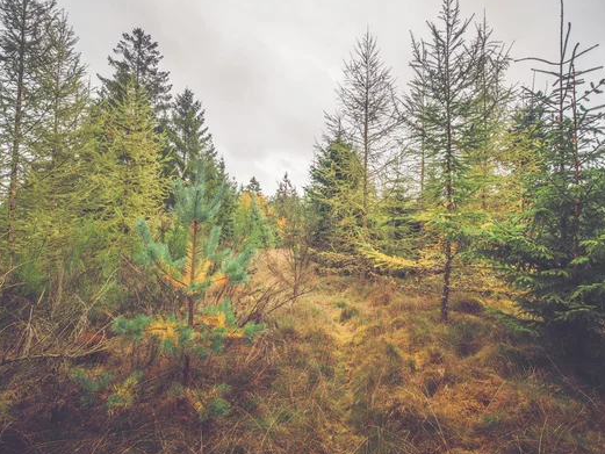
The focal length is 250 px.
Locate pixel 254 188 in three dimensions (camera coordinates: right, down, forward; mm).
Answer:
(-9064, -7091, 45154)

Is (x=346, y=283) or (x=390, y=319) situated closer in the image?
(x=390, y=319)

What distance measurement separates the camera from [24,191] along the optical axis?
18.1ft

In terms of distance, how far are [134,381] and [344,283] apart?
8.80 m

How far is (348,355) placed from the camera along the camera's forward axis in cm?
509

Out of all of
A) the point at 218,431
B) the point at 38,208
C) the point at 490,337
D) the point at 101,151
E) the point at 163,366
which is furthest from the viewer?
the point at 101,151

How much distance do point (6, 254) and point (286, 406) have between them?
252 inches

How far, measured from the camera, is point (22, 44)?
566cm

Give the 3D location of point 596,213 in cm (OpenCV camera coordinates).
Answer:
(425, -20, 384)

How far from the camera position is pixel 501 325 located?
5.21 meters

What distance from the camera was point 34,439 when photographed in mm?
2191

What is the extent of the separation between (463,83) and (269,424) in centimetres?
746

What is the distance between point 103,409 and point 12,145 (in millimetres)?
6808

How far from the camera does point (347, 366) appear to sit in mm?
4766

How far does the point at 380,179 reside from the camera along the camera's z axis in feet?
32.3

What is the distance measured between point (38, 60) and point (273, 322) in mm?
8789

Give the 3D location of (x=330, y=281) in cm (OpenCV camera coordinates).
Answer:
(118, 243, 1100)

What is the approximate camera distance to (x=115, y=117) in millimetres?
9375

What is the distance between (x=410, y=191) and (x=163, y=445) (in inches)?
335

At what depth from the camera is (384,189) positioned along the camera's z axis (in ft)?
31.8

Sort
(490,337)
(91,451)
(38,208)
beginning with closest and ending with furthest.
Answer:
(91,451), (490,337), (38,208)

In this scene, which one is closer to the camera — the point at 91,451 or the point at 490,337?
the point at 91,451
